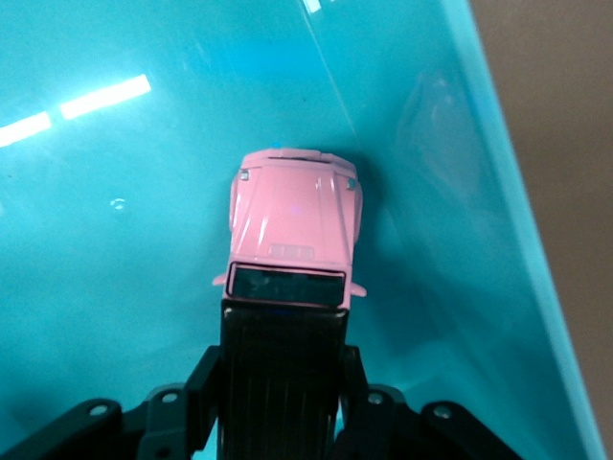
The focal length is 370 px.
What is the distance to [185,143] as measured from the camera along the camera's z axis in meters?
0.161

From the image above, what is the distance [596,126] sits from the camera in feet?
0.557

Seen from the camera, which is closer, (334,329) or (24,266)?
(334,329)

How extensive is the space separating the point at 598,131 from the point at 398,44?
136mm

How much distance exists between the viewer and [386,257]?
176mm

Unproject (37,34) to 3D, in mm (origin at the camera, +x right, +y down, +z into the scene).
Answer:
(-109, -79, 147)

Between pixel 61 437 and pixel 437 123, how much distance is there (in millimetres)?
126

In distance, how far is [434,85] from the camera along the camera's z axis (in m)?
0.083

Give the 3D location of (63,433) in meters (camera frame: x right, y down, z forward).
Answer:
(-0.066, 0.054, 0.098)

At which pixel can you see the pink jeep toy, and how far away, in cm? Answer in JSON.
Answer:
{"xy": [293, 230], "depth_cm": 13.8}

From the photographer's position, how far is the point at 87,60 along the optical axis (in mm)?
151

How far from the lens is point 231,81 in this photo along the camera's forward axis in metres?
0.155

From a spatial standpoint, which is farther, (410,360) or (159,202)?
(410,360)

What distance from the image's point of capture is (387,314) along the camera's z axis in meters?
0.185

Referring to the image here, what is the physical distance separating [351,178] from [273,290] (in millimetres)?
51

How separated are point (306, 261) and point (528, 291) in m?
0.072

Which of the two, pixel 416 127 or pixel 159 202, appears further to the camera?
pixel 159 202

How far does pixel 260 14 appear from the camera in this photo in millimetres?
149

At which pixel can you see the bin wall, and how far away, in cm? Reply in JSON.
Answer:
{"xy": [497, 191], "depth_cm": 11.3}
